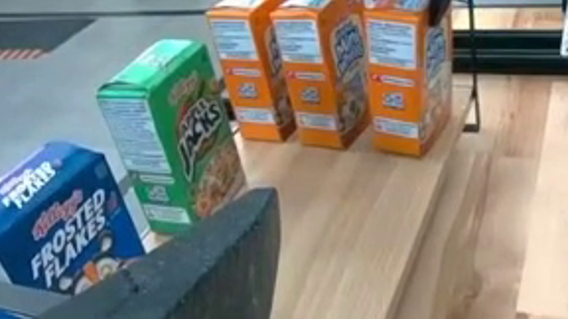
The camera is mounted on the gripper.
**So which is further, the spot at pixel <66, 81> or the spot at pixel <330, 308>?**
the spot at pixel <66, 81>

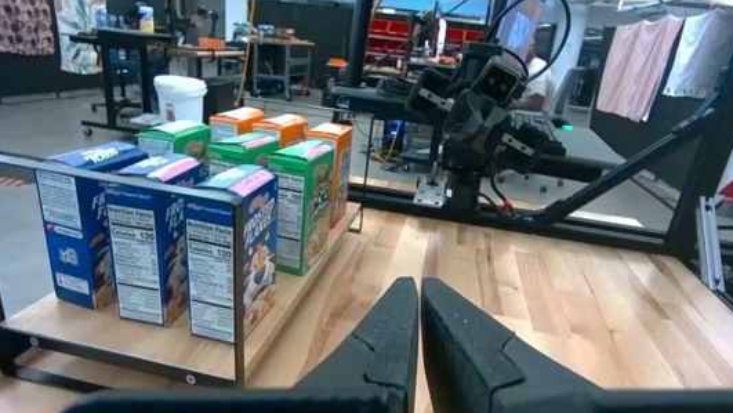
**So which is further, the spot at pixel <554, 207> or the spot at pixel <352, 357>?**
the spot at pixel <554, 207>

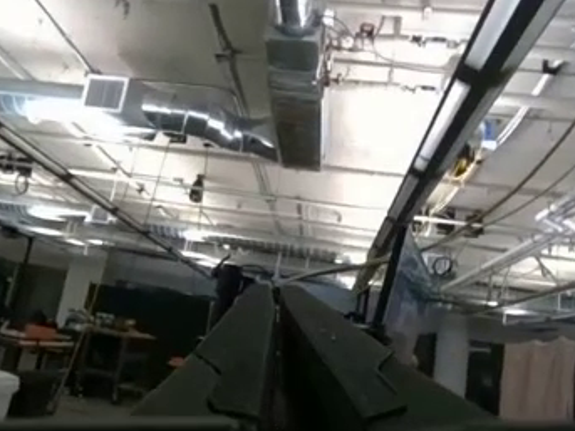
**So which is further, the spot at pixel <237, 361> or the spot at pixel <560, 158>?**
the spot at pixel <560, 158>

